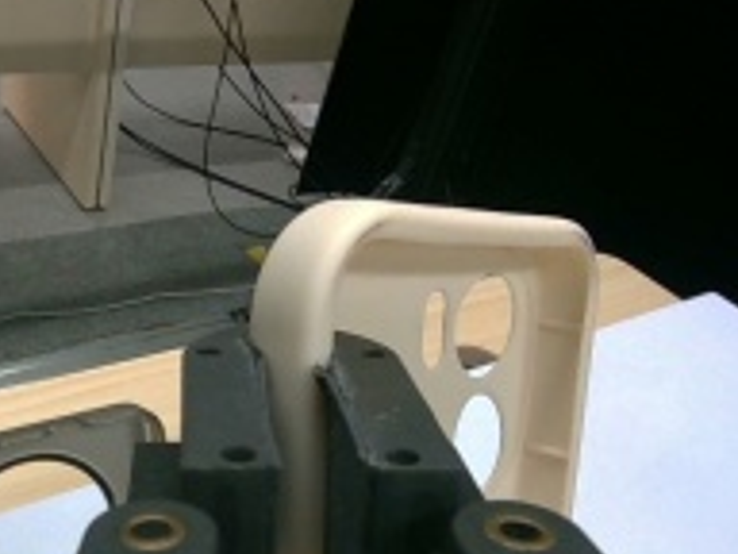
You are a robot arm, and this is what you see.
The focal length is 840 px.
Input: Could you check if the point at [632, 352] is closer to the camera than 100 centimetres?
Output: yes
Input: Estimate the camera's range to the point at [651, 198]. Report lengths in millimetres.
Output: 1358
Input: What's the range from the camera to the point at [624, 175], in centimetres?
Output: 138.8
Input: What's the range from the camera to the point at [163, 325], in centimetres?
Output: 156.1
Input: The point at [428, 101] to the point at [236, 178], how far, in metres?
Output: 0.686
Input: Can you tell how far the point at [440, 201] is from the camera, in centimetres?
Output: 163.5
